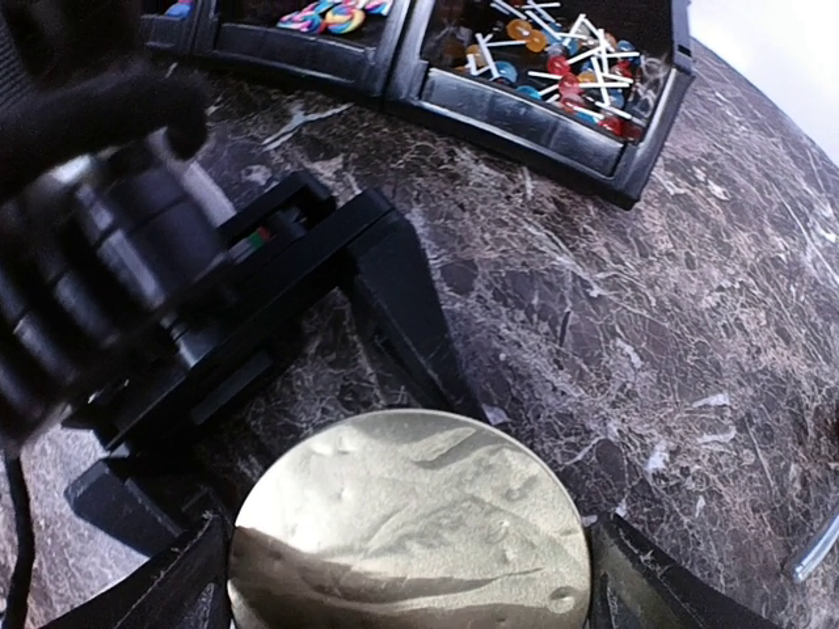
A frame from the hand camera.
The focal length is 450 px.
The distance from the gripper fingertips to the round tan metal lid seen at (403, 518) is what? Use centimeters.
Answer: About 1.0 centimeters.
